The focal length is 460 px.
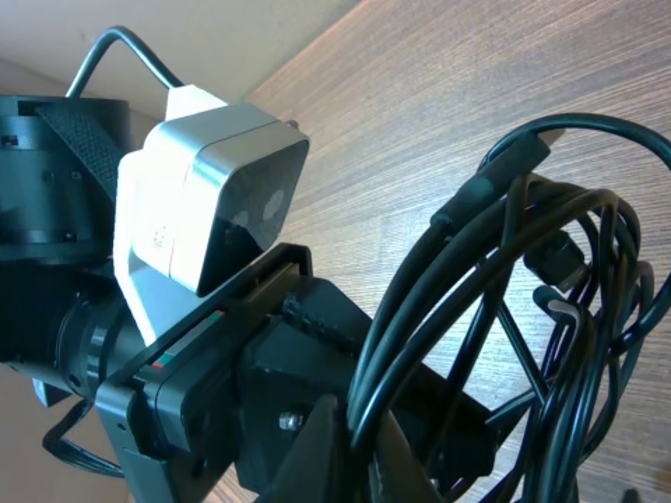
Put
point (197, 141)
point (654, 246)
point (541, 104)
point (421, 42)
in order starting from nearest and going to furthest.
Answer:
1. point (197, 141)
2. point (654, 246)
3. point (541, 104)
4. point (421, 42)

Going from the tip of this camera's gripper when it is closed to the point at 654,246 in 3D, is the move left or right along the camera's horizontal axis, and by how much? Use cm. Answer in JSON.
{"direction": "right", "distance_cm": 16.0}

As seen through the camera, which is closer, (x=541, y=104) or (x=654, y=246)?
(x=654, y=246)

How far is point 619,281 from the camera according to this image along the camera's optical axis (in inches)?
4.99

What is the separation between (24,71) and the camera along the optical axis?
0.814 m

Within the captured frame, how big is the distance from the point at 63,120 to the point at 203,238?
0.284 ft

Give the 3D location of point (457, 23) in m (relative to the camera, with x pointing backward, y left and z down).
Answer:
(-0.384, -0.106, -0.197)

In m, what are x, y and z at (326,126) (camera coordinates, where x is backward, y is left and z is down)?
(-0.529, 0.010, -0.146)

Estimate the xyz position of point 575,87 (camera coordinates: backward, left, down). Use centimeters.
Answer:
(-28.0, -15.3, -10.5)

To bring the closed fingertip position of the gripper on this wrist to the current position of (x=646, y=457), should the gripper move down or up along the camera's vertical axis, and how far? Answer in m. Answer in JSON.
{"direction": "down", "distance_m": 0.063}

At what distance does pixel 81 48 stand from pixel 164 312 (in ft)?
2.473

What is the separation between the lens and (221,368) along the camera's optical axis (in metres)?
0.124

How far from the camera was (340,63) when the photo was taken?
0.534 meters

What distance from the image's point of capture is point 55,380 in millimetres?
175

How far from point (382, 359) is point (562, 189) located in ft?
0.178

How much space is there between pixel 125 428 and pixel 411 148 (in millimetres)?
332

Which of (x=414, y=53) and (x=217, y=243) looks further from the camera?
(x=414, y=53)

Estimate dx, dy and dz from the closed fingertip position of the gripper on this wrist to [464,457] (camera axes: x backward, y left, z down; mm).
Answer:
(-38, -35, 27)

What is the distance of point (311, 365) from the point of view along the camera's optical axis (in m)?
0.130

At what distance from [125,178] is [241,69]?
2.152 ft

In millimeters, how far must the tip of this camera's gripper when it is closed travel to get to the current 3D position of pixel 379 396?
20

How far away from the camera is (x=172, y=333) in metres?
0.131

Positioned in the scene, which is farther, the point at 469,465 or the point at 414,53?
the point at 414,53

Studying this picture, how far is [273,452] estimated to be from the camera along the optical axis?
5.45 inches

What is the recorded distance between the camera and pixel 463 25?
377 mm

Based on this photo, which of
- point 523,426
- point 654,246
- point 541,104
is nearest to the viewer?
point 654,246

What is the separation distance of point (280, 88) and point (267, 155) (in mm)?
584
